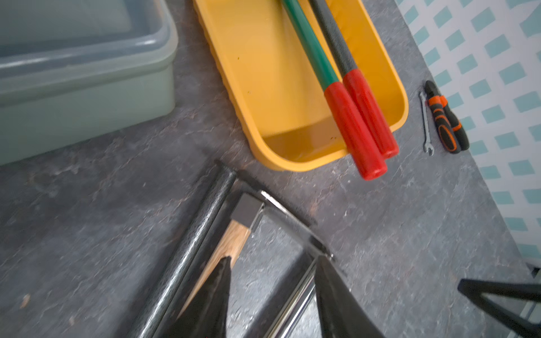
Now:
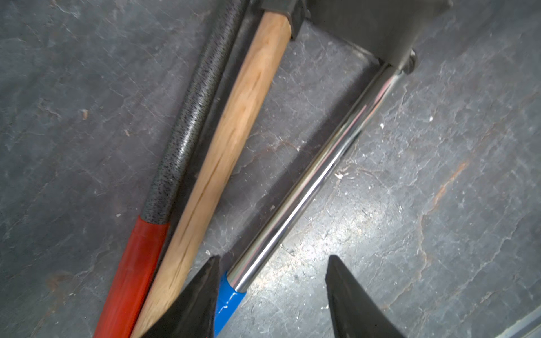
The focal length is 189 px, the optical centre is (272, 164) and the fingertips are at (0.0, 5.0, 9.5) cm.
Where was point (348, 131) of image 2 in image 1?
[294, 308]
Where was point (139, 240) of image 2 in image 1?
out of view
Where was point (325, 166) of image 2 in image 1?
out of view
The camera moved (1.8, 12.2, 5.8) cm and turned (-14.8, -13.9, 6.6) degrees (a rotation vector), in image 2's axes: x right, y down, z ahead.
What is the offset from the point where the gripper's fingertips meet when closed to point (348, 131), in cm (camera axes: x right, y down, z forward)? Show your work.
In image 1: (294, 308)
Lens distortion: small, but non-square pixels can throw off triangulation
Depth ≈ 16.7 cm
Right of the camera ≈ 6.7 cm
Down from the camera ≈ -2.7 cm
Offset = (right, down, depth) - fingertips = (6.7, -2.7, 16.7) - (0.0, 5.0, 9.5) = (6.7, -7.7, 7.2) cm
If I closed now, would that point be between the fingertips? no
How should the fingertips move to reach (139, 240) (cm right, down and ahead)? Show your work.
In image 1: out of view, so can't triangulate
Depth ≈ 14.8 cm
Right of the camera ≈ -10.4 cm
Down from the camera ≈ 5.6 cm
Offset = (right, down, depth) - fingertips = (-10.4, 5.6, 14.8) - (0.0, 5.0, 9.5) = (-10.4, 0.6, 5.3) cm
If I closed now, would that point be between the fingertips? no
